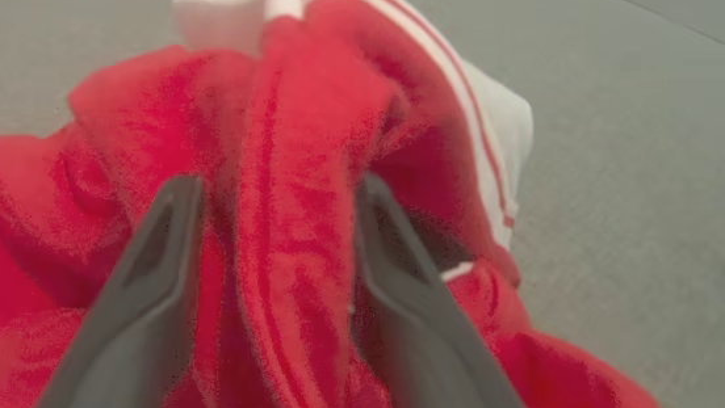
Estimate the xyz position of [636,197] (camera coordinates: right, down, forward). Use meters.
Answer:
(0.130, -0.004, 0.326)

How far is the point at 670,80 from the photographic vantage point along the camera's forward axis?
0.45 metres

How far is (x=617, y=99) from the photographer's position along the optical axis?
40.7 centimetres

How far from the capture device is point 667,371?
24.6 centimetres

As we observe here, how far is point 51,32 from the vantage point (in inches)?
12.41

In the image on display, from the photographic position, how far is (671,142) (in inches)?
15.05

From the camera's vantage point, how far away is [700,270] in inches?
11.78

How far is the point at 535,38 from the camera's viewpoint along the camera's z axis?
1.471ft

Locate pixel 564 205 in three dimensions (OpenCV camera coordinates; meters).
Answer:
(0.089, 0.000, 0.302)

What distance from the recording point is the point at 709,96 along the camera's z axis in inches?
17.63

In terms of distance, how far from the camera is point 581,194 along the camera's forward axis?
312 mm
